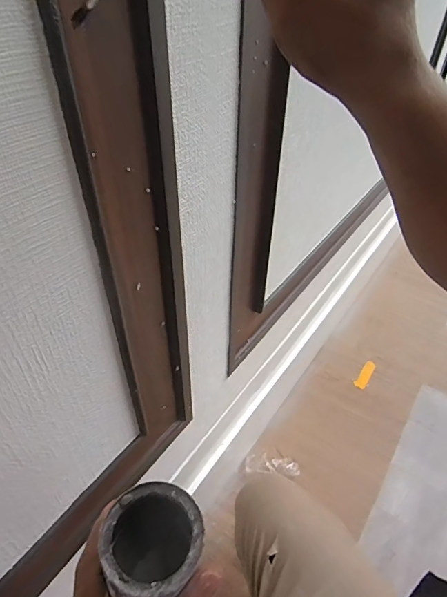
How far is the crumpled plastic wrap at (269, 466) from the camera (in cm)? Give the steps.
Opposite edges: (243, 462), (299, 468)
Real span ≈ 14.1 cm
Span in the image = √((299 - 243)² + (468 - 462)²) = 56 px
Focal length ≈ 390 px
Depth = focal length × real span / span in the image = 390 × 14.1 / 56 = 98.2 cm
